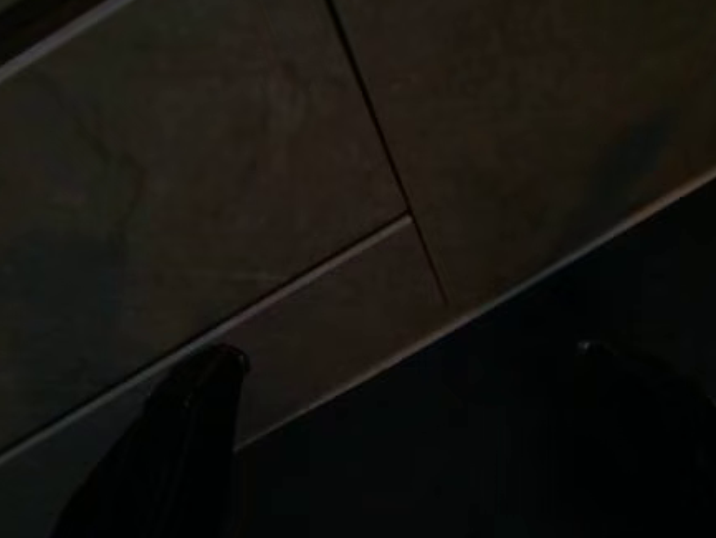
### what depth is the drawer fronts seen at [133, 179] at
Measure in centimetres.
approximately 29.5 centimetres

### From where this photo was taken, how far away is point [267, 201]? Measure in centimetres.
approximately 34.7 centimetres

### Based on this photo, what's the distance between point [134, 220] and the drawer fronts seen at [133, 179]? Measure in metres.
approximately 0.027 metres

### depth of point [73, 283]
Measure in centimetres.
approximately 33.4 centimetres

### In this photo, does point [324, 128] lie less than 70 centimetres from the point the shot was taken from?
yes

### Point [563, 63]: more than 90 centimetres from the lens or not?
no

